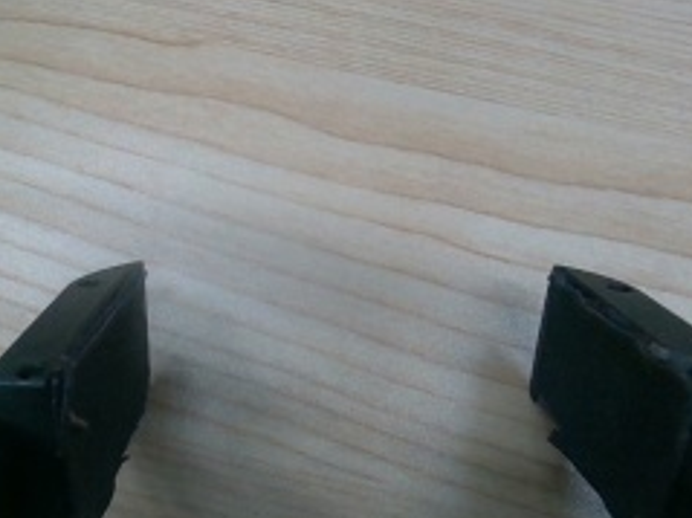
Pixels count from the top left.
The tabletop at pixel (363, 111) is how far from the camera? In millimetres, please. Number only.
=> 155
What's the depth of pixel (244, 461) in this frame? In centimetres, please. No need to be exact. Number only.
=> 11
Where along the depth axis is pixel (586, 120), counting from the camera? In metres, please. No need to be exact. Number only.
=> 0.16
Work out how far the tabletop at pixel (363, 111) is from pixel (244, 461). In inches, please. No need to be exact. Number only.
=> 3
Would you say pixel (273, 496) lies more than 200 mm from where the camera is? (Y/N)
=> N
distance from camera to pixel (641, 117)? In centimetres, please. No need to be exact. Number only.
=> 16
